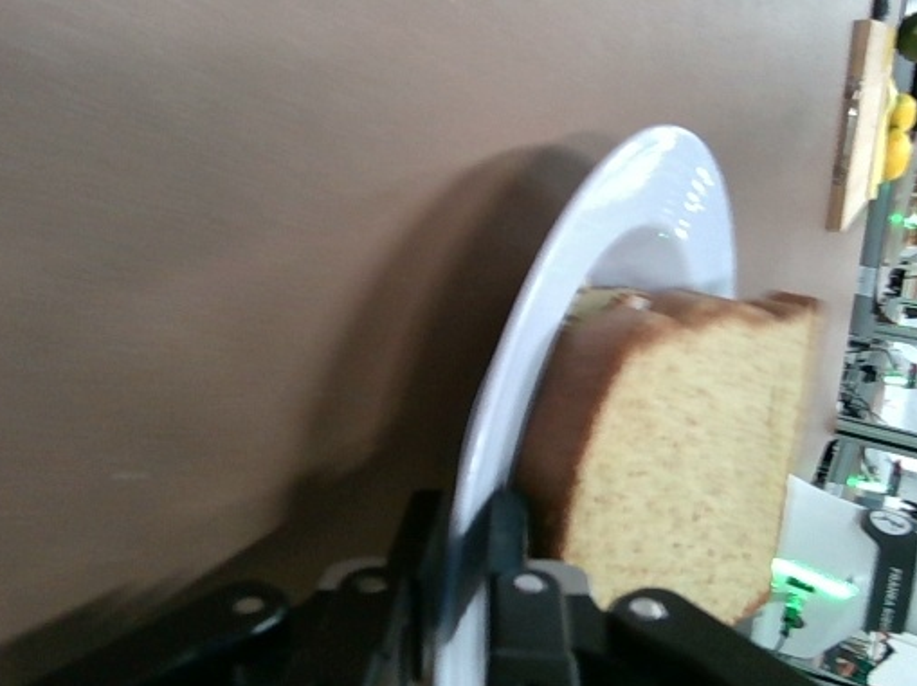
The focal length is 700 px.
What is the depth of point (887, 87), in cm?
96.9
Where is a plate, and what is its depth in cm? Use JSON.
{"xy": [644, 224], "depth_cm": 22.0}
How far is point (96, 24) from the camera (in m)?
0.099
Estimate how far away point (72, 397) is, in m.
0.104
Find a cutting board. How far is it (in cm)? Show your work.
Position in the image: (872, 42)
Edge pixels: (849, 226), (877, 22)
Span in the image = √((877 − 849)² + (226 − 22)²) = 206 px
Physical span ≈ 24.3 cm
Distance = focal length × physical span ÷ span in the image = 700 × 24.3 ÷ 206 = 82.6 cm
